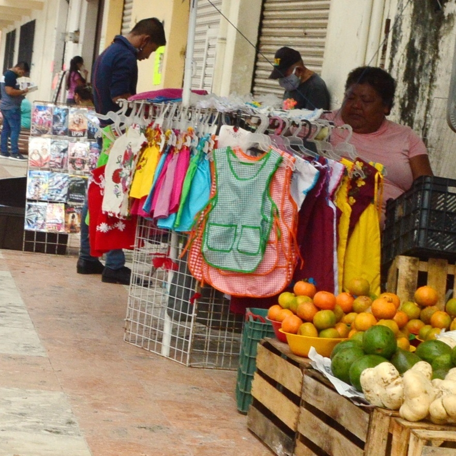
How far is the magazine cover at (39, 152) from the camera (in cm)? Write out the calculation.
Endpoints: (39, 137), (39, 168)
Physical size ≈ 27.9 cm
Size in pixels = 168 − 137 = 31 px
Focal length ≈ 890 px
Distance from the camera = focal length × physical size ÷ size in pixels = 890 × 27.9 ÷ 31 = 801.0 cm
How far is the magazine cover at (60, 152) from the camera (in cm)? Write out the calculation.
Endpoints: (59, 139), (57, 169)
Physical size ≈ 27.4 cm
Size in pixels = √((59 − 57)² + (169 − 139)²) = 30 px
Distance from the camera = focal length × physical size ÷ size in pixels = 890 × 27.4 ÷ 30 = 812.9 cm
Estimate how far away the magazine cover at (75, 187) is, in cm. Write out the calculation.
Endpoints: (77, 175), (77, 203)
Physical size ≈ 25.7 cm
Size in pixels = 203 − 175 = 28 px
Distance from the camera = focal length × physical size ÷ size in pixels = 890 × 25.7 ÷ 28 = 816.9 cm
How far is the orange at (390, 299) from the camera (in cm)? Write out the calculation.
Endpoints: (380, 294), (400, 305)
Physical size ≈ 10.5 cm
Size in pixels = √((400 − 380)² + (305 − 294)²) = 23 px
Distance from the camera = focal length × physical size ÷ size in pixels = 890 × 10.5 ÷ 23 = 406.3 cm
